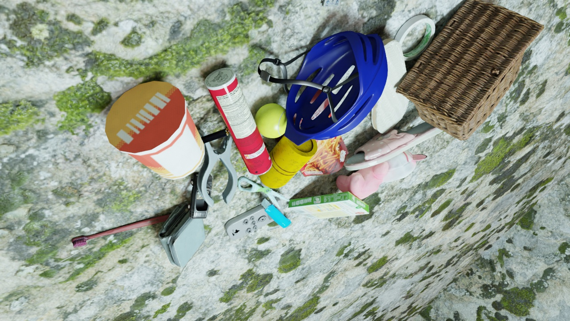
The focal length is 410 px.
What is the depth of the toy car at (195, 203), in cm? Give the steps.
Opposite edges: (197, 172), (194, 218)
Real span parallel to the image plane ≈ 9.2 cm
Apparent span = √((197 - 194)² + (218 - 172)²) = 46 px
Distance = focal length × real span / apparent span = 410 × 9.2 / 46 = 82.0 cm
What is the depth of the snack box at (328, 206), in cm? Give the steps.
Opposite edges: (289, 209), (364, 202)
Real span parallel to the image plane ≈ 19.4 cm
Apparent span = √((364 - 289)² + (209 - 202)²) = 75 px
Distance = focal length × real span / apparent span = 410 × 19.4 / 75 = 106.1 cm
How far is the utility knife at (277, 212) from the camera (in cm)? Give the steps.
Opposite edges: (262, 201), (288, 226)
Real span parallel to the image plane ≈ 8.8 cm
Apparent span = √((288 - 262)² + (226 - 201)²) = 36 px
Distance = focal length × real span / apparent span = 410 × 8.8 / 36 = 100.2 cm
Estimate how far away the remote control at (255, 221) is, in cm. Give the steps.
Opposite edges: (225, 229), (277, 208)
Real span parallel to the image plane ≈ 14.0 cm
Apparent span = √((277 - 225)² + (229 - 208)²) = 56 px
Distance = focal length × real span / apparent span = 410 × 14.0 / 56 = 102.5 cm
